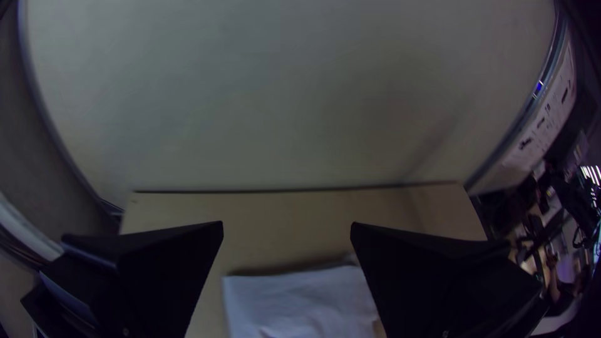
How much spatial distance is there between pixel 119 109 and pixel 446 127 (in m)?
0.801

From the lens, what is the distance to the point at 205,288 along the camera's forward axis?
0.374m

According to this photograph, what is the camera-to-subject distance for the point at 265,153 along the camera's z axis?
479mm

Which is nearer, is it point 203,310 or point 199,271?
point 199,271

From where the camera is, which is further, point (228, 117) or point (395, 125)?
point (395, 125)

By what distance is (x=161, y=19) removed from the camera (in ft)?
0.738

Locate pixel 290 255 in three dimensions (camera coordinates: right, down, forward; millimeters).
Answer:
(9, 189, 461)

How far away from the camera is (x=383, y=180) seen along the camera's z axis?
0.631m

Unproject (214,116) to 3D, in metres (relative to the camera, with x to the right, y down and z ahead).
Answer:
(-0.137, -0.104, 0.386)

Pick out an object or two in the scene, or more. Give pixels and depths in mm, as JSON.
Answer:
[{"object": "shirt", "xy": [300, 303], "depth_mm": 387}]

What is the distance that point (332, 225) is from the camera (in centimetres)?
53.6

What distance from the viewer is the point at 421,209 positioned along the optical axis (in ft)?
2.034

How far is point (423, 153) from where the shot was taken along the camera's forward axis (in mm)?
558

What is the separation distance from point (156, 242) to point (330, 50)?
365 millimetres

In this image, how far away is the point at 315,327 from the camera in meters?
0.351

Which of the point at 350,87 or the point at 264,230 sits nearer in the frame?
the point at 350,87

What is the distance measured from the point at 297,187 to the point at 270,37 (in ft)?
1.301

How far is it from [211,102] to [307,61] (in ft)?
0.601
